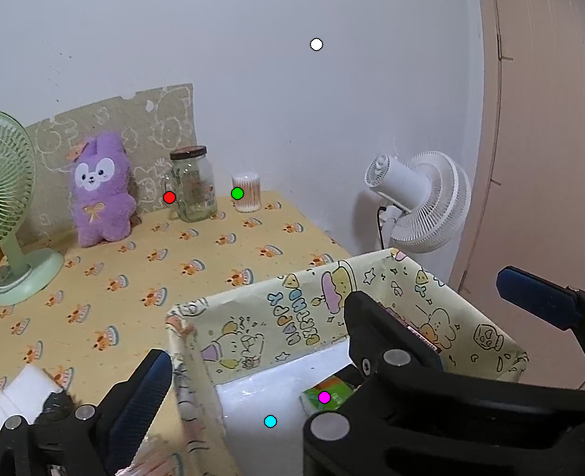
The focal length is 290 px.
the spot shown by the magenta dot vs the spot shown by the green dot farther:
The spot shown by the green dot
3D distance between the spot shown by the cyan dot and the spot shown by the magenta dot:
0.046 m
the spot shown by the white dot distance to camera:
0.601 m
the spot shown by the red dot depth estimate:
0.615 m
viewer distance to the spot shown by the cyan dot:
0.183 m
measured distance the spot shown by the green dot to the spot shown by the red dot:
0.178 m
